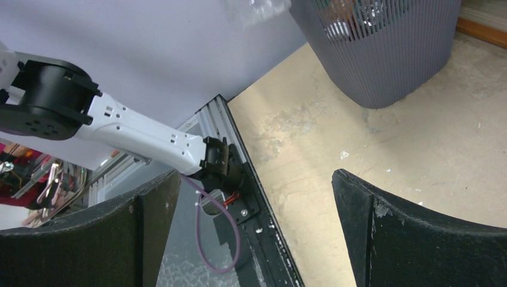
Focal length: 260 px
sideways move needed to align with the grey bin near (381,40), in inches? 6.8 inches to the right.
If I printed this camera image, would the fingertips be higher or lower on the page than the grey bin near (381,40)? Lower.
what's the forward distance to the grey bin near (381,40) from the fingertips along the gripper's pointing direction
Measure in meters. 0.255 meters.
